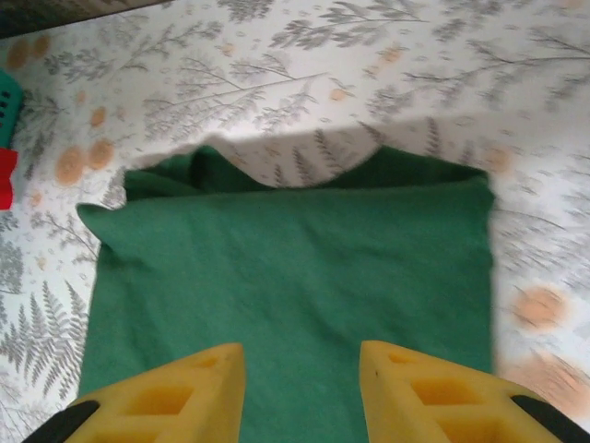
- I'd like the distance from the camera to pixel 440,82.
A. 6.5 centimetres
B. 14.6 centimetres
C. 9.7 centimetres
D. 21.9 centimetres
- D.
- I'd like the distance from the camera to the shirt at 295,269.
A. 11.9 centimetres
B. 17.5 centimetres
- B.
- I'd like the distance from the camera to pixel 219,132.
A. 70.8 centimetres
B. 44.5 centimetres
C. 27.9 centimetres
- C.
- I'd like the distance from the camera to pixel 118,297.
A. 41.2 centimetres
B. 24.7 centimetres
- B.
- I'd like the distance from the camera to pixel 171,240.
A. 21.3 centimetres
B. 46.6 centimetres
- A.
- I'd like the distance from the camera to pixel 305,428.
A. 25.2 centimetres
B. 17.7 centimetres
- B.
